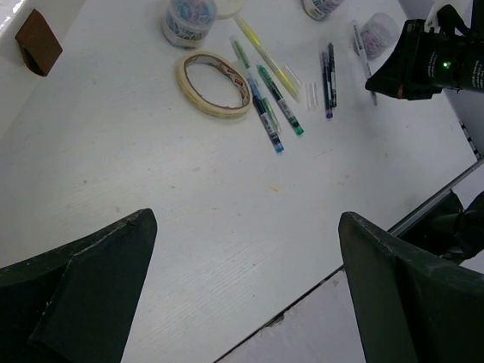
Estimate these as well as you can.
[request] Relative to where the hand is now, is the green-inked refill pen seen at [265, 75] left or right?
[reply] right
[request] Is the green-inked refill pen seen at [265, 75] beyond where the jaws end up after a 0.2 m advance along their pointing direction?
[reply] Yep
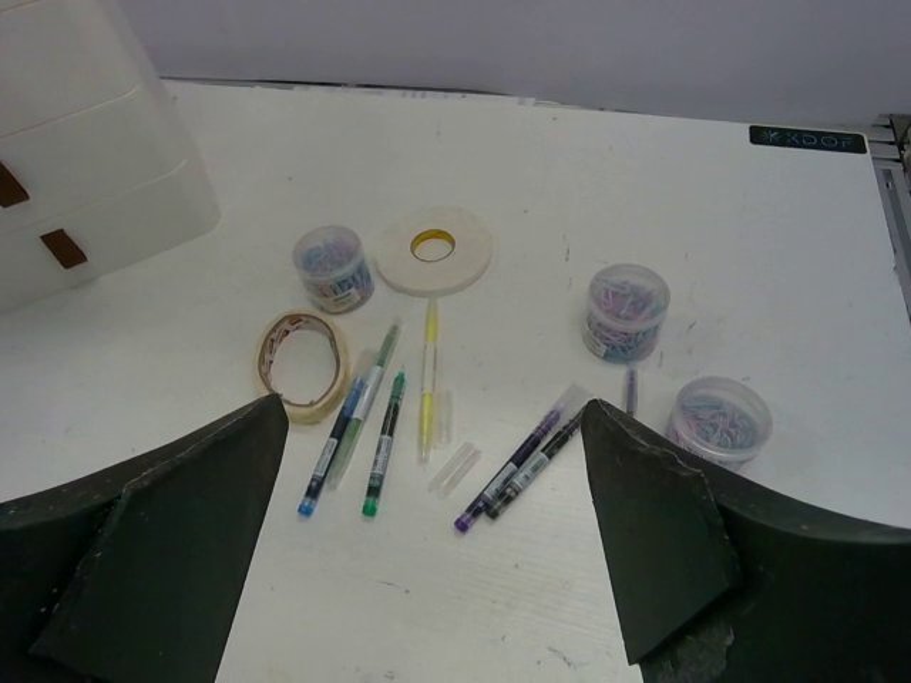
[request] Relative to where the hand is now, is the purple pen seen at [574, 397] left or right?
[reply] right
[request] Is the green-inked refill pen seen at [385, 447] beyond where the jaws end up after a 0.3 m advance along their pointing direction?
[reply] Nope
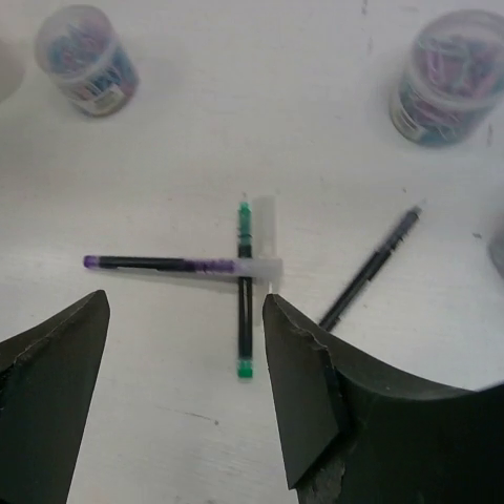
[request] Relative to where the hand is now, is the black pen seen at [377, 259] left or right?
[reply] right
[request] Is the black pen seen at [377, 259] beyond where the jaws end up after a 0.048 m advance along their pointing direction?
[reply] Yep
